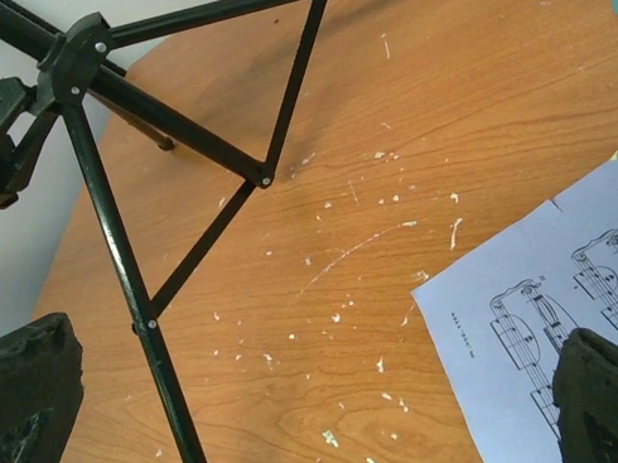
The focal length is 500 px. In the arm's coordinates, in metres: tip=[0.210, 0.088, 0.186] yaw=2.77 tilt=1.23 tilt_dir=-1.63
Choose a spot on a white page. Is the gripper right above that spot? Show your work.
White page: pixel (517, 293)
Spot straight below the gripper: (606, 442)
Gap right in the picture ≈ -0.018 m
Gap up in the picture ≈ 0.069 m
Picture right, in the arm's axes = (cos(yaw), sin(yaw)) = (cos(2.77), sin(2.77)) = (-0.932, 0.363)
Picture up, in the arm's axes = (-sin(yaw), cos(yaw)) = (-0.363, -0.932)
Move = gap right × picture right + gap up × picture up = -0.018 × (-0.932, 0.363) + 0.069 × (-0.363, -0.932) = (-0.008, -0.071) m
New position = tip + move = (0.210, 0.088) + (-0.008, -0.071) = (0.202, 0.017) m
Distance to move = √((-0.008)² + (-0.071)²) = 0.071 m
Lined up (within 0.02 m)? 0.071 ≥ 0.02, so no
